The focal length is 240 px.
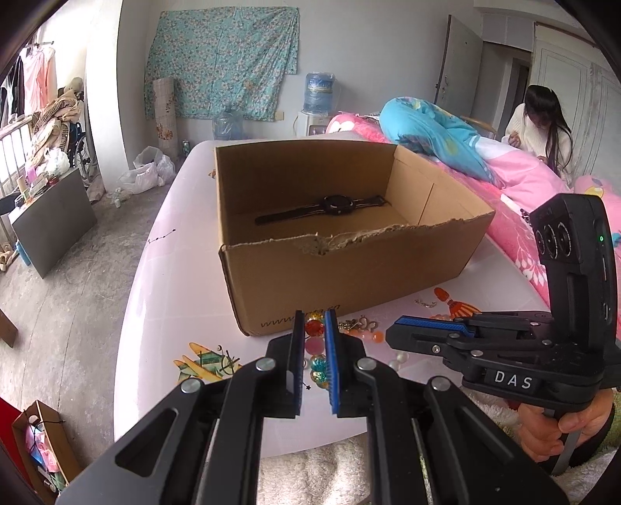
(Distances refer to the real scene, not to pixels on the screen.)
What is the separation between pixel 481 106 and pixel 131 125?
381.1cm

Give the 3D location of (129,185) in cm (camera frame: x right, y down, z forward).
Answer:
(-125.5, -47.6, 126.6)

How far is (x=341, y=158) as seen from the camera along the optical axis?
35.8cm

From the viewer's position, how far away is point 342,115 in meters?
0.953

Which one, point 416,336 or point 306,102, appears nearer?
point 416,336

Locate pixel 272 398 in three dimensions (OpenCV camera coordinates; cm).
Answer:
(-1.3, 4.8, 6.8)

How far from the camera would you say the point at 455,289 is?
0.277 m

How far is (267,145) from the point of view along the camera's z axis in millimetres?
311

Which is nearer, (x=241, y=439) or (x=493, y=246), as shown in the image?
(x=241, y=439)

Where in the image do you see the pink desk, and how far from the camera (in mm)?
[155,272], 253 mm

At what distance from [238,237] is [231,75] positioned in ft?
6.661

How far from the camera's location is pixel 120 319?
0.657 meters

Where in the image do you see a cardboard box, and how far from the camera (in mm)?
(350, 272), 187 mm

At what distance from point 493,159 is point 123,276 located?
4.721 ft

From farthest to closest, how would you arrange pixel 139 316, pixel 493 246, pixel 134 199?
pixel 134 199
pixel 493 246
pixel 139 316

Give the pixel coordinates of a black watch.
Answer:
(338, 204)

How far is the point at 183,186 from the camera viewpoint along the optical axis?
16.67 inches

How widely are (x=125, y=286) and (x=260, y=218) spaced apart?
0.834m

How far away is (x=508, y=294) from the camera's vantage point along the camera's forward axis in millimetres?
267

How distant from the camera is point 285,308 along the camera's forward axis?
0.193 meters
